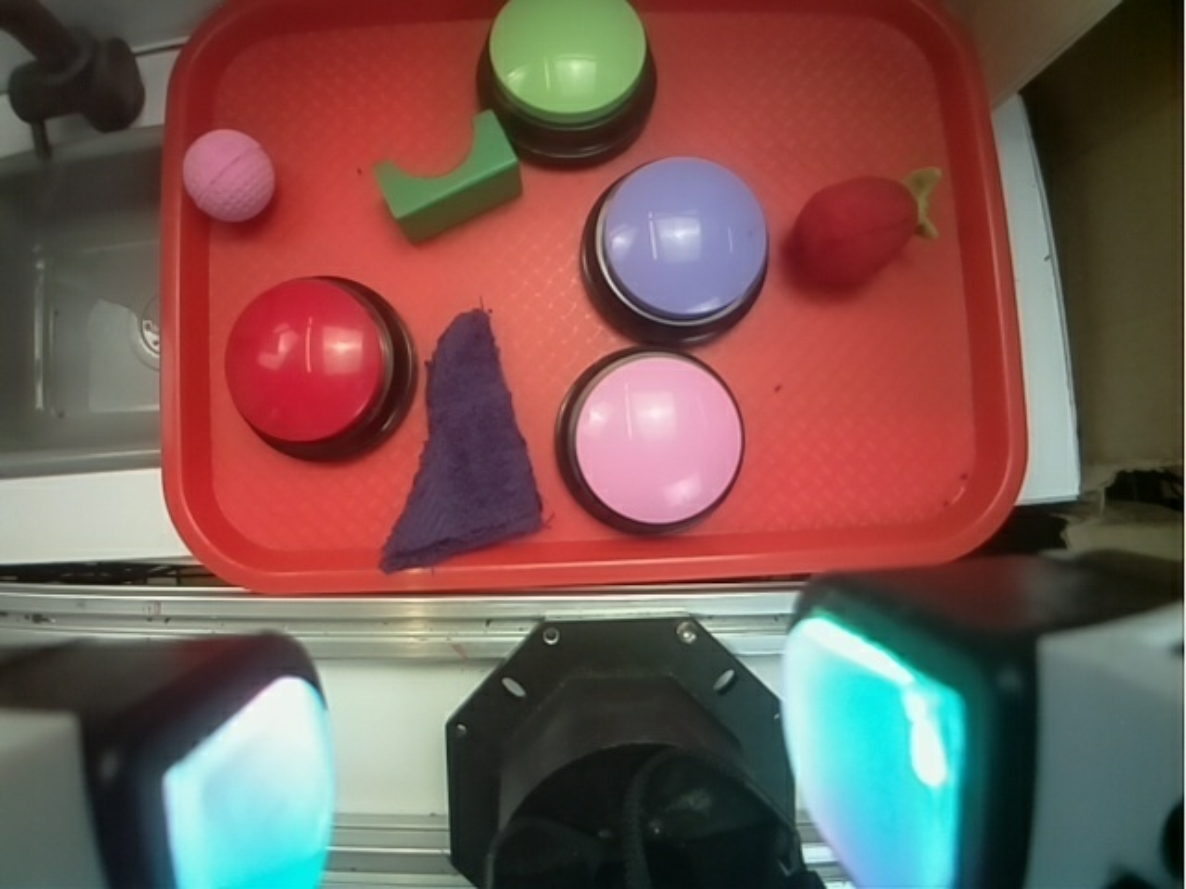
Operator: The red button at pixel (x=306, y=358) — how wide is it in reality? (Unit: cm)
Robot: About 8 cm across.
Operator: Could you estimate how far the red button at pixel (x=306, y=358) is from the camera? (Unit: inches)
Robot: It's about 10 in away.
